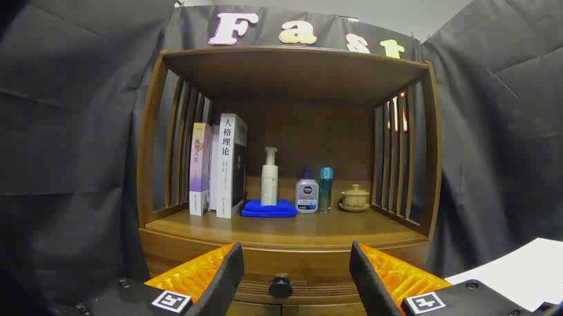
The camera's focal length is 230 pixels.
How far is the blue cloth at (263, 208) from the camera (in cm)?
55.5
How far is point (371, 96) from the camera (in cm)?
58.7
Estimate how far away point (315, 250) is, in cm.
33.6
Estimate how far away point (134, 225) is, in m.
0.719
